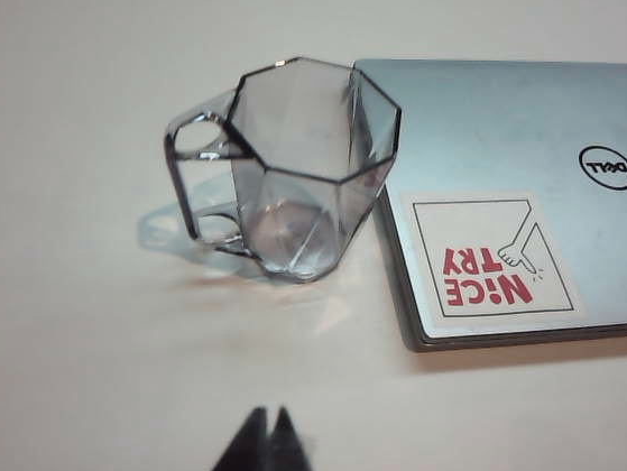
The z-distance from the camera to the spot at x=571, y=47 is 47 centimetres.
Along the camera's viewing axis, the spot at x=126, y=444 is 24 centimetres out.
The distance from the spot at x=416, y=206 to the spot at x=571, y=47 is 28 centimetres.
